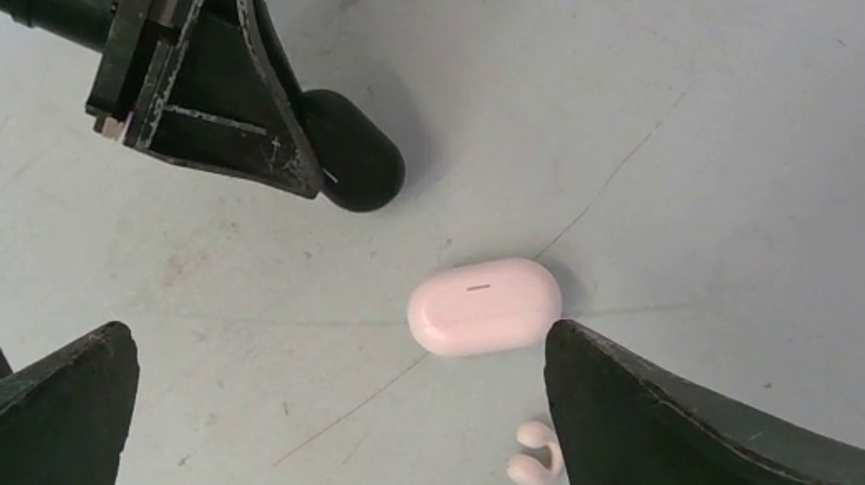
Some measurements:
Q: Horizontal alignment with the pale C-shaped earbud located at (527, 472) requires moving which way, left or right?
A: Right.
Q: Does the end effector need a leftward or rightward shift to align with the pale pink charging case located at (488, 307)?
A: Right.
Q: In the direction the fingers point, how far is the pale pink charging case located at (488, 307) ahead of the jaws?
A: 9.5 centimeters.
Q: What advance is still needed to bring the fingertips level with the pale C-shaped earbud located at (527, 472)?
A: 3.8 centimeters.
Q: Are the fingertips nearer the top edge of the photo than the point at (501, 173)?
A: No.
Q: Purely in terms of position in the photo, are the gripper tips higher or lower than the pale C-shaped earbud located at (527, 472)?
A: Higher.
